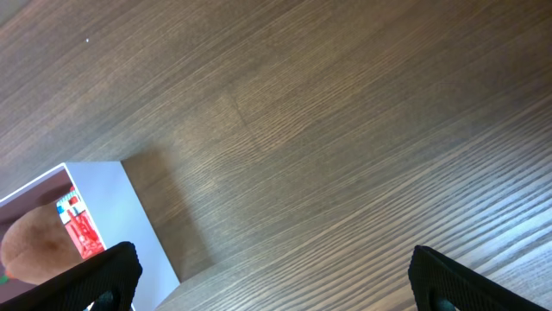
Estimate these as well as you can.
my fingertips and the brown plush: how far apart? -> 14.2 inches
